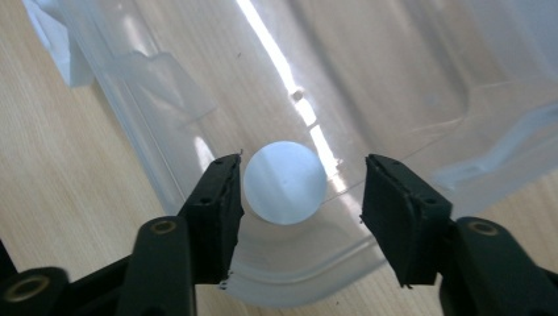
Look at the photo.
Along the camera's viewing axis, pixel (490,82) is 19.9 centimetres out.
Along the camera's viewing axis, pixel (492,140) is 19.7 centimetres out.
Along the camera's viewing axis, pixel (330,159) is 19.4 centimetres out.
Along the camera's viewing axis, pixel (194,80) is 19.4 centimetres out.
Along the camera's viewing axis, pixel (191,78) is 19.4 centimetres out.
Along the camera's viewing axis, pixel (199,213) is 7.1 centimetres out.
